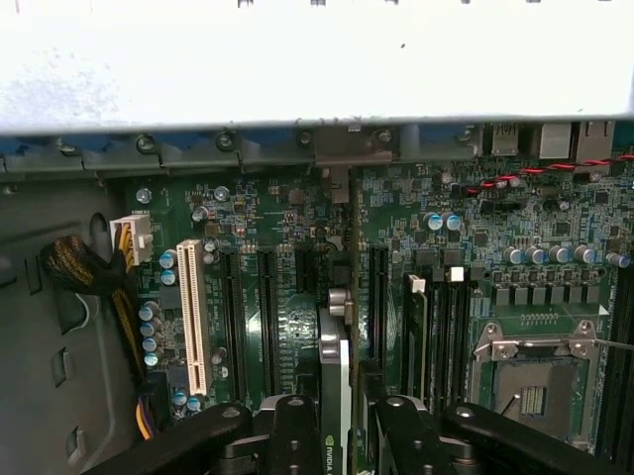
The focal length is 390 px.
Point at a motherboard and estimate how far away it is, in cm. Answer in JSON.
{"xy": [461, 272], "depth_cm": 20.1}
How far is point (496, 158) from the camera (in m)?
0.207
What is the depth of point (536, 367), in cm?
22.9
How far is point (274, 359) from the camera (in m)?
0.225
